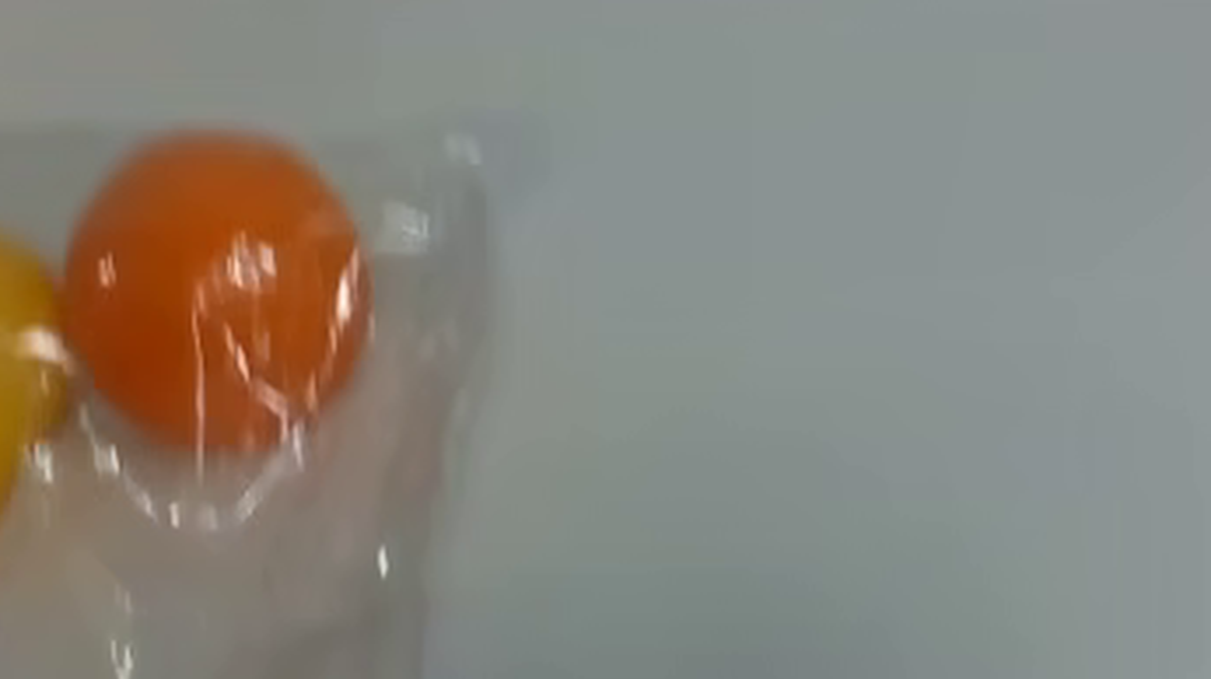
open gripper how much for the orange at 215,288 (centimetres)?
The width across the orange at 215,288 works out to 7.5 cm.
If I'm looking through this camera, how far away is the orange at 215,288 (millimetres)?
In this image, the depth of the orange at 215,288 is roughly 501 mm.
